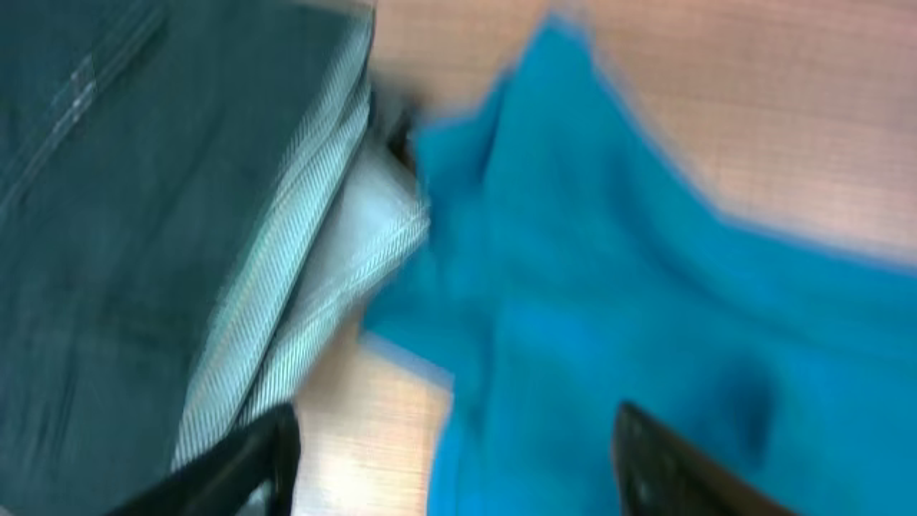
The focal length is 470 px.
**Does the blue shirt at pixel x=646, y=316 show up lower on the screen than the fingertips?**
No

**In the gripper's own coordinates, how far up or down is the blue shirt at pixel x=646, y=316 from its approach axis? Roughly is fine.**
Down: 0.09 m

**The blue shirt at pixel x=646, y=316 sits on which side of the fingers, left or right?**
Right

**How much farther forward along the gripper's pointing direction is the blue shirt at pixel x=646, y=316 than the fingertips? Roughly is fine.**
0.18 m

